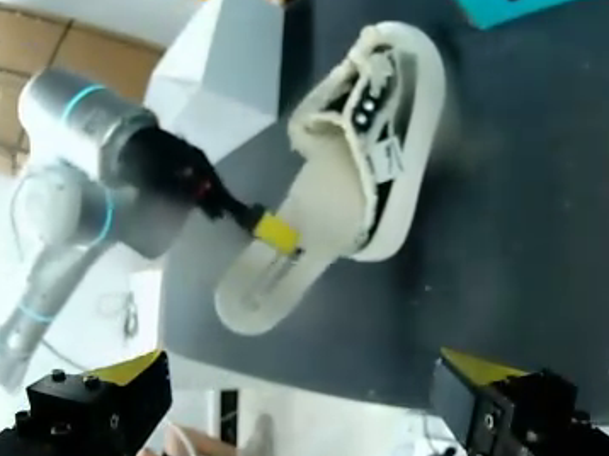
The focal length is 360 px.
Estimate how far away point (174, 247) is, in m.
0.781
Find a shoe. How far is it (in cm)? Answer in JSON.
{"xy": [380, 126], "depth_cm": 30.6}
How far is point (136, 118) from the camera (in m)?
0.319
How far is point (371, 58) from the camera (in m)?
0.314
